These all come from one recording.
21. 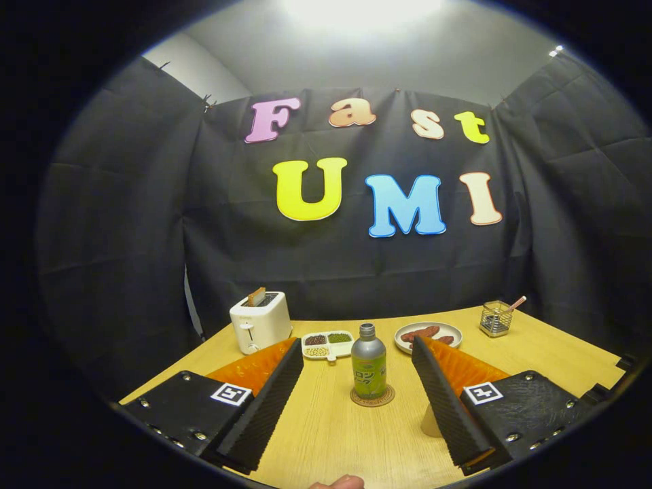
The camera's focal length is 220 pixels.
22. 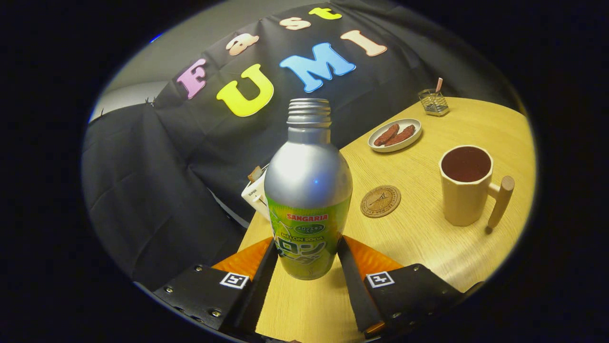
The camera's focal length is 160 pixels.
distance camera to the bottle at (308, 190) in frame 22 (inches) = 3.3
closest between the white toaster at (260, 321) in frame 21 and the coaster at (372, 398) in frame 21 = coaster
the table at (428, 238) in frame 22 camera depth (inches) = 6.4
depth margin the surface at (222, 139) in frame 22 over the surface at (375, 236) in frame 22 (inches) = 20.0
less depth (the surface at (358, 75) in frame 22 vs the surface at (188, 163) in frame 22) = surface at (358, 75) in frame 22
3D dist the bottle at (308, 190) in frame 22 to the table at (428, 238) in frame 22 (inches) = 8.5
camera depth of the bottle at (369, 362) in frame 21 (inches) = 11.9
